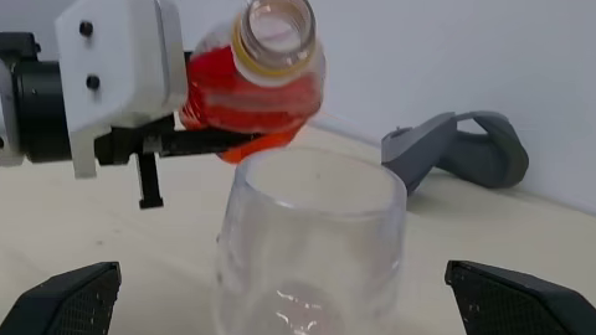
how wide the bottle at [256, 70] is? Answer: I'd estimate 5.9 centimetres.
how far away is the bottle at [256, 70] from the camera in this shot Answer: It's about 17.4 centimetres away.
